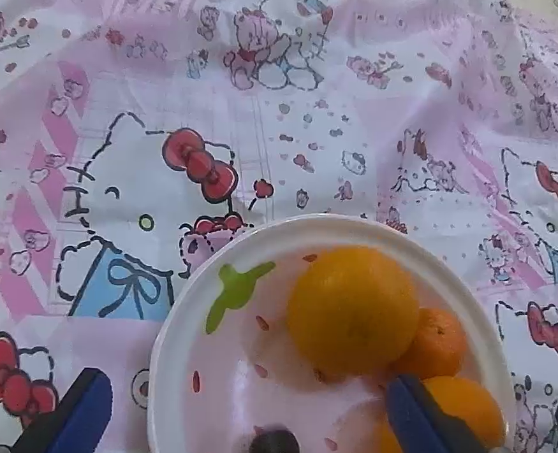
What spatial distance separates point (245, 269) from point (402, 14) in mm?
326

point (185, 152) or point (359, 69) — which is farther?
point (359, 69)

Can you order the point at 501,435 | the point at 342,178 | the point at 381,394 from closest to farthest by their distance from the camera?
the point at 501,435 → the point at 381,394 → the point at 342,178

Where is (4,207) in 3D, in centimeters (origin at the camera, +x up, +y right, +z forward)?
(1.4, -14.4, 17.1)

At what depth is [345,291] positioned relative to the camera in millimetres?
166

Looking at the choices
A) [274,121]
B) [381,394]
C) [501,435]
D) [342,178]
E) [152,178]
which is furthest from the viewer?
[274,121]

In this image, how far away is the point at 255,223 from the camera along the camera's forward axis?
213mm

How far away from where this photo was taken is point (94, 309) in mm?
164

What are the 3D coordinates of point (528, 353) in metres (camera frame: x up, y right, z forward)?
(-0.080, 0.170, 0.216)

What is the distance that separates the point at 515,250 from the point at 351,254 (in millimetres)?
173

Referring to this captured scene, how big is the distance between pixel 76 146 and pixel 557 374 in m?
0.347

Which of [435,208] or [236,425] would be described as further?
[435,208]

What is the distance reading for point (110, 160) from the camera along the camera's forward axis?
0.211 metres

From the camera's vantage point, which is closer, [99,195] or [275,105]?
[99,195]

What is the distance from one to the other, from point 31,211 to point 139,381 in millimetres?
106

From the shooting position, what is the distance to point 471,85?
34.8cm

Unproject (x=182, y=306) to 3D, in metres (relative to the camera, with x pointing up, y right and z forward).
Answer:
(-0.035, -0.042, 0.167)

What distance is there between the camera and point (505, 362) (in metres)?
0.194

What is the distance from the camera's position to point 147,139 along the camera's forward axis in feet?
0.743

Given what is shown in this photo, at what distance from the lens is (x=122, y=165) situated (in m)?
0.212

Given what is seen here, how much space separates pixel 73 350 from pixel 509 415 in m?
0.232

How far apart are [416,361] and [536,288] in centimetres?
14.4

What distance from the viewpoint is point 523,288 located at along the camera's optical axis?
0.803 ft
